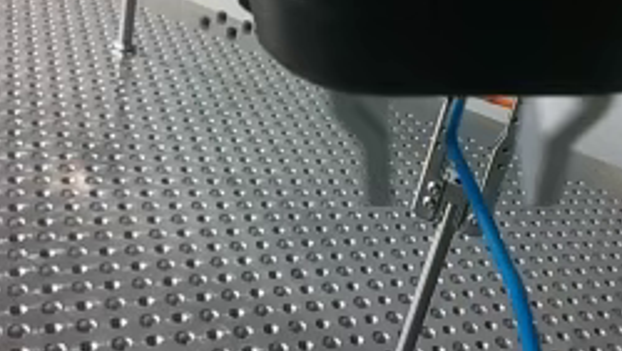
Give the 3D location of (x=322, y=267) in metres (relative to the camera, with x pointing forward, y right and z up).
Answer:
(0.443, 0.007, -0.054)

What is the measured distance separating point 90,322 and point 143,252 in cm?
6.1

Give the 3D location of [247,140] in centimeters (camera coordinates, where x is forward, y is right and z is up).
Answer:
(55.9, -4.6, 2.5)

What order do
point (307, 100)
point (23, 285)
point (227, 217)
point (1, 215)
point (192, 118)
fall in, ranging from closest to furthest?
1. point (23, 285)
2. point (1, 215)
3. point (227, 217)
4. point (192, 118)
5. point (307, 100)

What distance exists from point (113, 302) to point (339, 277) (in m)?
0.123

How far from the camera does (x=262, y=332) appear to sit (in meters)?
0.386

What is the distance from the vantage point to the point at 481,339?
411mm

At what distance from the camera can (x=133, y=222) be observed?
447mm

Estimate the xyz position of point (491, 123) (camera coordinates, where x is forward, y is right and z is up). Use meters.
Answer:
(0.691, 0.168, 0.049)

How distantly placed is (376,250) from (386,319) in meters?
0.066

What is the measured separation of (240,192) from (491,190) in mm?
236

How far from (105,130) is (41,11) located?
216 millimetres

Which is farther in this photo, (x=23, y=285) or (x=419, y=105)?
(x=419, y=105)

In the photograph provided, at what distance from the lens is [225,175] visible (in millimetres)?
511

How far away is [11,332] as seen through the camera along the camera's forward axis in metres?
0.361

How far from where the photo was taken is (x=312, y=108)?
633 millimetres

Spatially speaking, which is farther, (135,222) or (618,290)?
(618,290)

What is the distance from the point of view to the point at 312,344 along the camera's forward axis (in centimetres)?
38.4

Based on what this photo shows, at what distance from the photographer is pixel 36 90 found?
0.560 m

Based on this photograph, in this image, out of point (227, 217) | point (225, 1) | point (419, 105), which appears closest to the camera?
point (227, 217)

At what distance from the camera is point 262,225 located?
0.469 m

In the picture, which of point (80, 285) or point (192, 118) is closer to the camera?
point (80, 285)

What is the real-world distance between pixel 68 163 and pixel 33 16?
0.243m
